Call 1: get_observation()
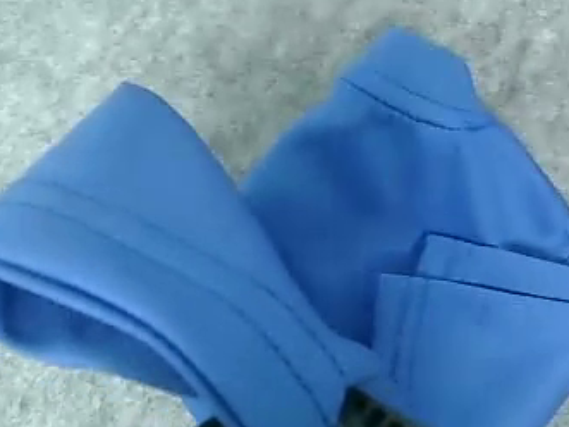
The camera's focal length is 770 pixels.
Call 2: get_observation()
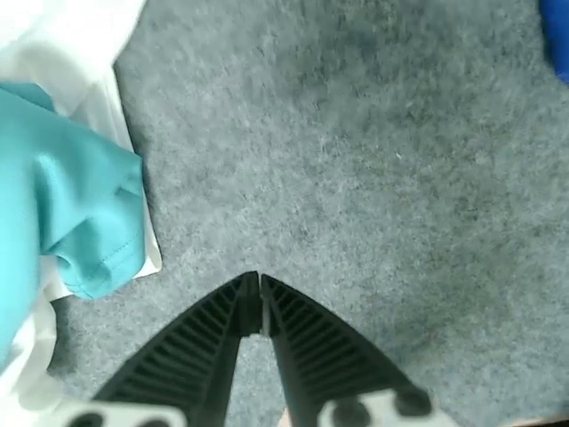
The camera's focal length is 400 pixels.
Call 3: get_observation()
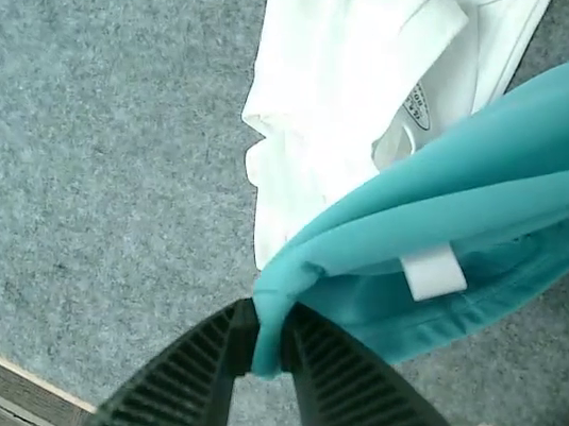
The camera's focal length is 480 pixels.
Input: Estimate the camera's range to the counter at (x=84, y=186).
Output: ~31.3 cm.
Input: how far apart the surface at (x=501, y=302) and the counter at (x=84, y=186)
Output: ~25.3 cm.
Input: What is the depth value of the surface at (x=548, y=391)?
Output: ~22.7 cm.
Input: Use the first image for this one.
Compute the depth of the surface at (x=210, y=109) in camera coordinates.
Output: ~31.6 cm.
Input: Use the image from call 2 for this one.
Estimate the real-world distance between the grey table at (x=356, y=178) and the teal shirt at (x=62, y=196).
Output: ~14.2 cm.
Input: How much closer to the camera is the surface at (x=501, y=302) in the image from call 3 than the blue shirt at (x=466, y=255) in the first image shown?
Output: 7.2 cm.
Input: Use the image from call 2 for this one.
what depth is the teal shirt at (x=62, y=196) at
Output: ~17.4 cm.
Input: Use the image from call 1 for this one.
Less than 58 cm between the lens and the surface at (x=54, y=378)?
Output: Yes.
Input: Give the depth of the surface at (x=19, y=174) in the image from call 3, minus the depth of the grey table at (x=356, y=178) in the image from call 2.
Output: 11.0 cm.
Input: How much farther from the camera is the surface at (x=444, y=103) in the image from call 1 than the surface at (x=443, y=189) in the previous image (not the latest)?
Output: 5.5 cm.
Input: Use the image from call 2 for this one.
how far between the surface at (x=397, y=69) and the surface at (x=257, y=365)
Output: ~18.6 cm.
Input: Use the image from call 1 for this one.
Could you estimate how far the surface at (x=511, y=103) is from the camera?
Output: ~28.9 cm.
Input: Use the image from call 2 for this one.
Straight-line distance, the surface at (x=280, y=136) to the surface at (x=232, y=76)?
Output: ~3.9 cm.
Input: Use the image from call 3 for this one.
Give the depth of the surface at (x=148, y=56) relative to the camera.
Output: ~30.1 cm.
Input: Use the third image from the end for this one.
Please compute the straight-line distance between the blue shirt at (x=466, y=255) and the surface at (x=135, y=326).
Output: ~17.2 cm.
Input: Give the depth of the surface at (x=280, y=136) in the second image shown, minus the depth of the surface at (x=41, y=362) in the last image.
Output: -10.7 cm.
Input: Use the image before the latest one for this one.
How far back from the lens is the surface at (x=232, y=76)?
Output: ~20.5 cm.
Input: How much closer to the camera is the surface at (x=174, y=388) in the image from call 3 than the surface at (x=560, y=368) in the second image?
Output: 15.3 cm.
